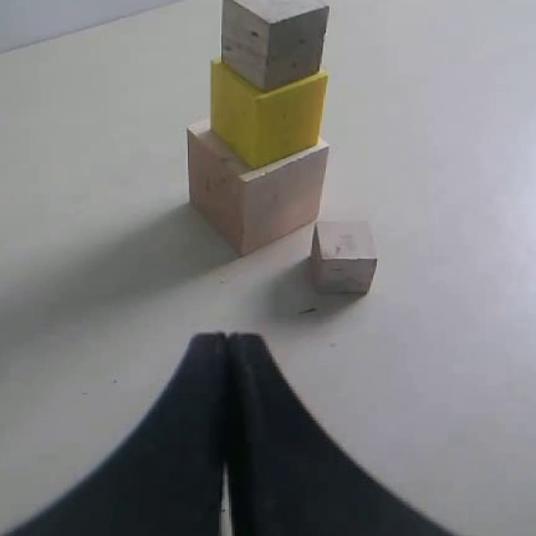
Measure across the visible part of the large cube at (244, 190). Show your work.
Physical span ≈ 10.9 cm
Opposite edges: (189, 181), (319, 204)
Span in the image = √((319 − 189)² + (204 − 181)²) = 132 px
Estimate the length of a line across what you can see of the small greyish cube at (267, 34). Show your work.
Physical span ≈ 6.7 cm
Opposite edges: (221, 32), (323, 37)
Span in the image = √((323 − 221)² + (37 − 32)²) = 102 px
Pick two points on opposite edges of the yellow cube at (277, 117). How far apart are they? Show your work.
Physical span ≈ 8.0 cm
Opposite edges: (211, 111), (320, 122)
Span in the image = √((320 − 211)² + (122 − 111)²) = 110 px
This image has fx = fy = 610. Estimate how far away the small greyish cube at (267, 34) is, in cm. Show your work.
Depth = focal length × physical span ÷ span in the image = 610 × 6.7 ÷ 102 = 40.1 cm
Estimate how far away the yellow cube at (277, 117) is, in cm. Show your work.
Depth = focal length × physical span ÷ span in the image = 610 × 8.0 ÷ 110 = 44.4 cm
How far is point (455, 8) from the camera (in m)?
0.807
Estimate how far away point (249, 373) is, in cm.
9.8
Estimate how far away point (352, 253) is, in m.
0.441
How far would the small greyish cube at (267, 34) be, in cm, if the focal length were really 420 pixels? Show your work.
Depth = focal length × physical span ÷ span in the image = 420 × 6.7 ÷ 102 = 27.6 cm
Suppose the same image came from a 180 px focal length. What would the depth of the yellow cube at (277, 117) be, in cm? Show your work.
Depth = focal length × physical span ÷ span in the image = 180 × 8.0 ÷ 110 = 13.1 cm
